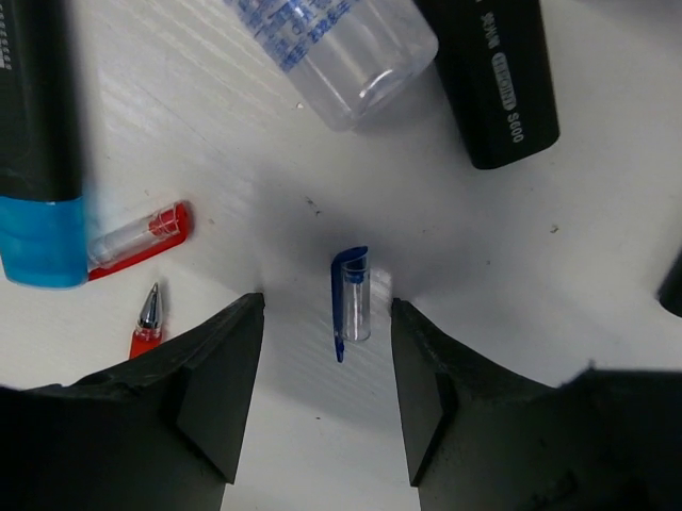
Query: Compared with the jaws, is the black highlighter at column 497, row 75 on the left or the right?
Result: Right
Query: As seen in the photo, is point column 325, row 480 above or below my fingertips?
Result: Below
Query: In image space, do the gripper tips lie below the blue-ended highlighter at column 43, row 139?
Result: Yes
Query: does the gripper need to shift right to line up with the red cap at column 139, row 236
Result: No
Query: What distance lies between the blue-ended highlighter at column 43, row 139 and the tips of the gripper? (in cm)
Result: 9.7 centimetres
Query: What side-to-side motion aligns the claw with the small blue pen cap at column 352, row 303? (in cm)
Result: Right 1.0 centimetres
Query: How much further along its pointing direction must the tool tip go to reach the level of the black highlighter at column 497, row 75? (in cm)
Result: 1.6 centimetres
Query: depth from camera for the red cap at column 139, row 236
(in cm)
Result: 13.9 centimetres
